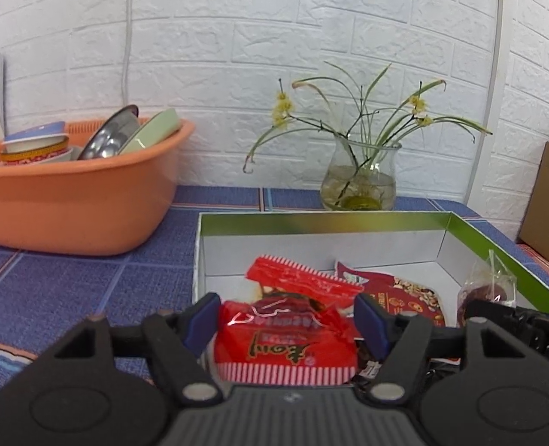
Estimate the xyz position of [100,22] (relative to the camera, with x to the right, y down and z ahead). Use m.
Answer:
(-0.300, -0.333, 0.399)

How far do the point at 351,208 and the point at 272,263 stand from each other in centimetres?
27.4

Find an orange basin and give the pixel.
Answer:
(67, 206)

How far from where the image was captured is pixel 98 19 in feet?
1.30

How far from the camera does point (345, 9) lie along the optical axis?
42.0cm

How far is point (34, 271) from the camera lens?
0.28 meters

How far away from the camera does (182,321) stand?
10.7 centimetres

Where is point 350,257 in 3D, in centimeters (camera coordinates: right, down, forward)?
(7.9, 3.6, 32.5)

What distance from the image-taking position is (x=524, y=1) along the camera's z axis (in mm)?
381

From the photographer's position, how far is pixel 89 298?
260mm

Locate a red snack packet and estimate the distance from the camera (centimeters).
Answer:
(286, 347), 13.1 centimeters

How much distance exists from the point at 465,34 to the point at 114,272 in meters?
0.66

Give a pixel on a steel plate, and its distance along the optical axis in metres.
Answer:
[110, 139], 0.286 metres

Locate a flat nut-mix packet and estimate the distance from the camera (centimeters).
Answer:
(406, 296), 26.7 centimeters

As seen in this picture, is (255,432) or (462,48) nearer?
(255,432)

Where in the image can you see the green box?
[489,246]

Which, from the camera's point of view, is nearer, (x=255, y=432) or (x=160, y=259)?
(x=255, y=432)

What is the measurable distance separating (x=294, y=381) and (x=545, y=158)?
0.77 metres

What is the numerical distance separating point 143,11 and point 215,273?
430mm

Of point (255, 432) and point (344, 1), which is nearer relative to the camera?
point (255, 432)

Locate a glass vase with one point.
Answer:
(359, 180)

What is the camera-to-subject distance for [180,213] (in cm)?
43.7

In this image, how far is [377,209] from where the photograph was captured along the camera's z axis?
1.404 ft
